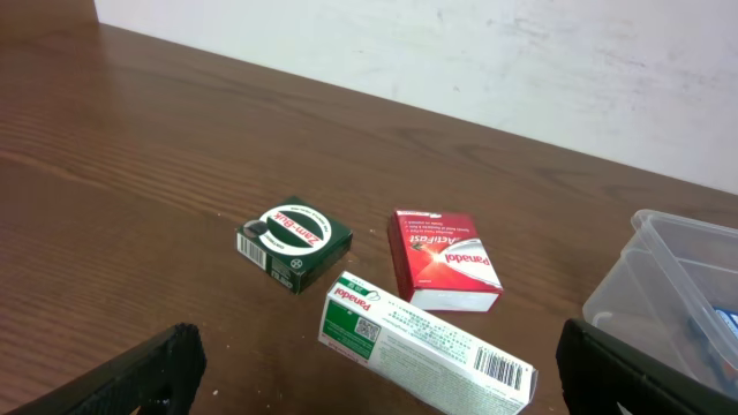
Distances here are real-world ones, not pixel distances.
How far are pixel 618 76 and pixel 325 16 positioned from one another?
416mm

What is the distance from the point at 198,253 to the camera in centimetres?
28.7

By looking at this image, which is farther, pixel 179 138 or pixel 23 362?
pixel 179 138

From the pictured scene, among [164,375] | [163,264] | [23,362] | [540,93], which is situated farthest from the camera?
[540,93]

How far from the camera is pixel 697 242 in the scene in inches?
10.84

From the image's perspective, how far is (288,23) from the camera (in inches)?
21.67

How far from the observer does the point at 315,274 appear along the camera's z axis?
0.28 m

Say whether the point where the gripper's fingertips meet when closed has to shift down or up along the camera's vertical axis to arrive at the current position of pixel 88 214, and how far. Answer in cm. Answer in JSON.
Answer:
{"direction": "up", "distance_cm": 2.9}

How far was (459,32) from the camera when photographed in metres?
0.51

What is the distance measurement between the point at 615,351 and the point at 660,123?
0.60m

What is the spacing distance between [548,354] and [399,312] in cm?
13.8

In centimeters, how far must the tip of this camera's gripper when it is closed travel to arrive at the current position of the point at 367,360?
15.0

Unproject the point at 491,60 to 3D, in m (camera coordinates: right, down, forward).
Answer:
(0.168, -0.209, 0.526)

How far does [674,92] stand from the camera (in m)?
0.51

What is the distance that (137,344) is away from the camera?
0.735 feet

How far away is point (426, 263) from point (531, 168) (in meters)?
0.29

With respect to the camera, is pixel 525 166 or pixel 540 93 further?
pixel 540 93

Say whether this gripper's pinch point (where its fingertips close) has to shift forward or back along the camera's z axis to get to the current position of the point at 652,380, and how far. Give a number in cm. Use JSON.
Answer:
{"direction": "back", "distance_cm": 3.1}

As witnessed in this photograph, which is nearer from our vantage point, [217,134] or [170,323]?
[170,323]

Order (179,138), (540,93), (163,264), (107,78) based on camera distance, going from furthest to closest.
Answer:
(540,93) → (107,78) → (179,138) → (163,264)

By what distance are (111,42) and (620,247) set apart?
74.9 centimetres

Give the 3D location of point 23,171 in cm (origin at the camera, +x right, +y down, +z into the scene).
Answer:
(-30.1, -3.2, 31.9)

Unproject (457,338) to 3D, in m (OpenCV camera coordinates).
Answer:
(0.048, 0.073, 0.211)

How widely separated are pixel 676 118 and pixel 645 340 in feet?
1.38

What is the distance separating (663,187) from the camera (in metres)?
0.54

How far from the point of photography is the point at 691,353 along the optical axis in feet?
0.71

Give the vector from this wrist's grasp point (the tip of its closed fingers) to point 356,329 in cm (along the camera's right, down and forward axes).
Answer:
(-0.8, 3.7, 12.5)
